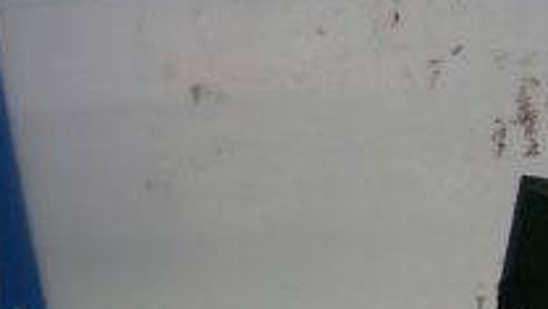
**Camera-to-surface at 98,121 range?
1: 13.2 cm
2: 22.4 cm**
2

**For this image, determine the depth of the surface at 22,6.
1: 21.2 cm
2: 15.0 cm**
1

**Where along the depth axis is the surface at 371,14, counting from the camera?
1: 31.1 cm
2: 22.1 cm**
2

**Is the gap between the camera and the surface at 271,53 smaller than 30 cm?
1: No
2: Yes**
2

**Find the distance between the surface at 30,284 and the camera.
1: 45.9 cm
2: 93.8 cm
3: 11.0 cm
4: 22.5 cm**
4

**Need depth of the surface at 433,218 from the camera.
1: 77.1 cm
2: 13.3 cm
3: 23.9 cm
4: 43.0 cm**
3

